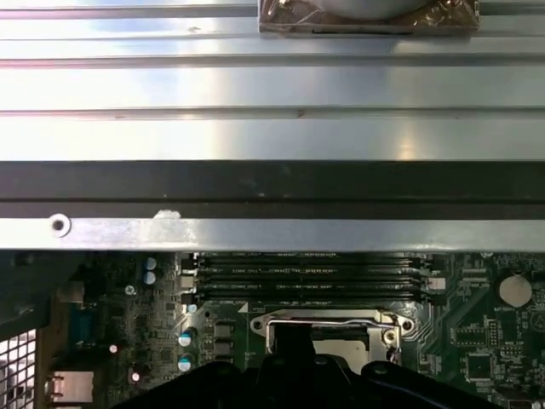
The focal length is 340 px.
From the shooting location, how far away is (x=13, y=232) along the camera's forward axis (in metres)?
0.070

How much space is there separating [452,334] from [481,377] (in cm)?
3.2

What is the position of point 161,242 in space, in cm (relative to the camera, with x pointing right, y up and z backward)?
(-2.2, -0.7, -7.0)

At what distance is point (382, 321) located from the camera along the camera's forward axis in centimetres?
20.9

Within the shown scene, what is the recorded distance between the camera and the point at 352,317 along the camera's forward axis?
210 millimetres

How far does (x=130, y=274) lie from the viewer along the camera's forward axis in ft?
0.712

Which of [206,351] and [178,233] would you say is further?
[206,351]

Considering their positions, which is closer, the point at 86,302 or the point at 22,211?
the point at 22,211

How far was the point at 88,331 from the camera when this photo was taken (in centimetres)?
20.9

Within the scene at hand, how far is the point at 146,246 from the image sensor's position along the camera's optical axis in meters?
0.070

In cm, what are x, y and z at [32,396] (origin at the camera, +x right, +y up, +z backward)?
(-12.5, -9.9, -17.6)

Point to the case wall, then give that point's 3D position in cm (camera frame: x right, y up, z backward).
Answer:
[272, 233], at (0.1, -0.5, -6.9)

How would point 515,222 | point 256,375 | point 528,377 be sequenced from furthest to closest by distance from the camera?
1. point 528,377
2. point 256,375
3. point 515,222

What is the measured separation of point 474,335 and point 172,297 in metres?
0.193

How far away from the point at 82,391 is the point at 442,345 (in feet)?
0.704

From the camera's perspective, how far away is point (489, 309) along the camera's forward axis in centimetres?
21.2

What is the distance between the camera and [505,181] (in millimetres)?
69

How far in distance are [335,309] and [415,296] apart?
0.169 feet
